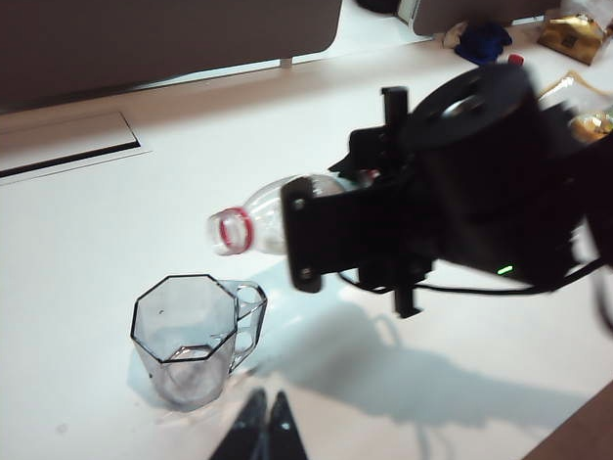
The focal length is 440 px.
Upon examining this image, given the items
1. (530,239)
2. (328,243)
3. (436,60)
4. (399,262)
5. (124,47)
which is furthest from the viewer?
(436,60)

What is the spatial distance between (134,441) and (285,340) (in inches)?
6.29

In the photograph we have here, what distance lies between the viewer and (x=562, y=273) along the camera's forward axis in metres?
0.24

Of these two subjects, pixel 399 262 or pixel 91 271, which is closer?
pixel 399 262

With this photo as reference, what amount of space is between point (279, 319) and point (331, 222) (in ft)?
0.71

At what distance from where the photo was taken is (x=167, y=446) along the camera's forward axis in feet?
1.23

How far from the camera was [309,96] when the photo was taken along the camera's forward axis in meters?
0.79

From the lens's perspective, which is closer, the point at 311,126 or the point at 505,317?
the point at 505,317

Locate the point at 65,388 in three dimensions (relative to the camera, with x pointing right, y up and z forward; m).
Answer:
(-0.213, -0.140, 0.397)

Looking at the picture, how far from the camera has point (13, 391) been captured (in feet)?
1.28

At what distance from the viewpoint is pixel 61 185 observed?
563mm

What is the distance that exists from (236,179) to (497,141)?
449 mm

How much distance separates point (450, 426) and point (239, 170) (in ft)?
1.35

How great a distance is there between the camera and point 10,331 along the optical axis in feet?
1.40

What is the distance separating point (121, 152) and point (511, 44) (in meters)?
0.93

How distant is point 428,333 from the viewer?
482 millimetres

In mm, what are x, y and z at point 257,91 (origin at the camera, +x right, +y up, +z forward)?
(-85, 241, 776)

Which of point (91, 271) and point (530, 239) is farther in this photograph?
point (91, 271)

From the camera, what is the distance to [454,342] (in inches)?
18.84

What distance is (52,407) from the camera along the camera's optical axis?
1.263ft

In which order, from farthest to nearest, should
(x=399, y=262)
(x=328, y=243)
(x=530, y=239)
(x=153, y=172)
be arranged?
(x=153, y=172)
(x=399, y=262)
(x=328, y=243)
(x=530, y=239)

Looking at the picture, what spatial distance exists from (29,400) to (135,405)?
88 millimetres

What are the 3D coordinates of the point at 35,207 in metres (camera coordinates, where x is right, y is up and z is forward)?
(-0.322, 0.027, 0.535)
